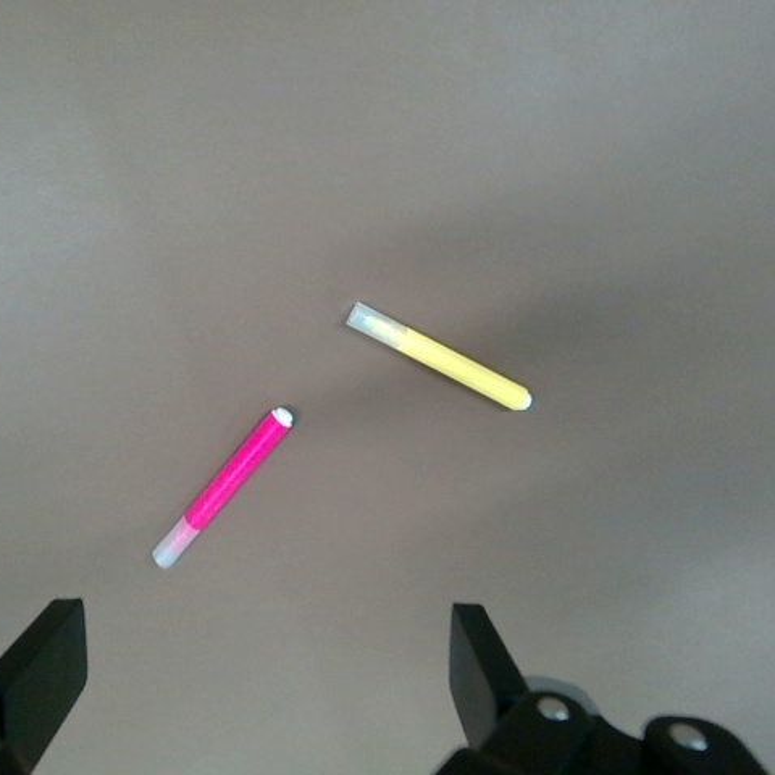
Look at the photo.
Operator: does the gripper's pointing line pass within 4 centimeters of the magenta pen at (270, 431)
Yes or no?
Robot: Yes.
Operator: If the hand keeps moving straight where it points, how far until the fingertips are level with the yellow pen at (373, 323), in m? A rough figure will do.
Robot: 0.23 meters.
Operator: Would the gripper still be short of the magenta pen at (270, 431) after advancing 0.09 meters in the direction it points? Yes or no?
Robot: Yes.
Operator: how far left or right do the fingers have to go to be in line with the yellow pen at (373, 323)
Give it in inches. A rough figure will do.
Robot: Right: 2 inches.
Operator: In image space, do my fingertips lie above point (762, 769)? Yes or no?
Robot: Yes.
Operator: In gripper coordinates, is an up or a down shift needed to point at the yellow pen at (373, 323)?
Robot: Up.
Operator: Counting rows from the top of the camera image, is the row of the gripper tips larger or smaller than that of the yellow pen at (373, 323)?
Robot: Larger.
